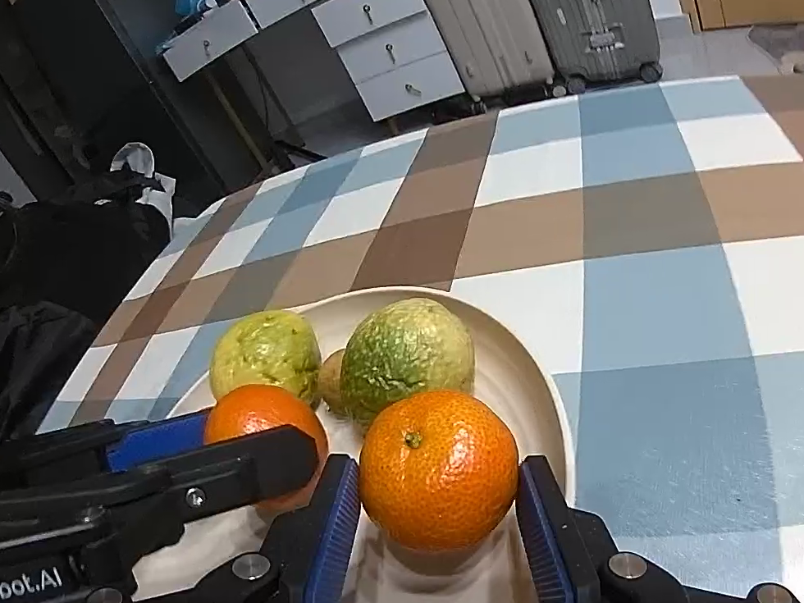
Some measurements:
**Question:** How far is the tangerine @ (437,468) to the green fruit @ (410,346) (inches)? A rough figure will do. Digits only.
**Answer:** 2

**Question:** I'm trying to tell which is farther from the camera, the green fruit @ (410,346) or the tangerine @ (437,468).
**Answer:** green fruit

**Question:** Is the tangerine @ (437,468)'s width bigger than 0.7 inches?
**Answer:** yes

